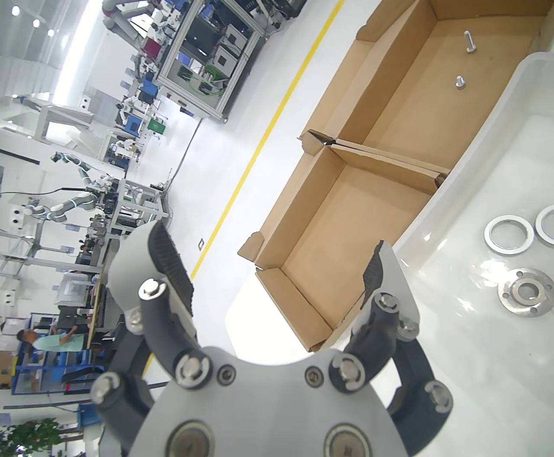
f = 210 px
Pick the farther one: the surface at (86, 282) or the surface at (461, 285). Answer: I think the surface at (86, 282).
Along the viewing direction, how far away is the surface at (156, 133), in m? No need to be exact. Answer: I'd estimate 5.7 m.
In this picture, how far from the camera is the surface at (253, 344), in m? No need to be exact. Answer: I'd estimate 0.5 m.
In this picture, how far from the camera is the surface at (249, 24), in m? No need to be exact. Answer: The camera is 2.4 m from the surface at (249, 24).
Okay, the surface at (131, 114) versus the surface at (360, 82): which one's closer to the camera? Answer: Pretty sure it's the surface at (360, 82).
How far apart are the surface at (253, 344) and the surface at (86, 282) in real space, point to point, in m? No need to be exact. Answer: It comes to 4.4 m.
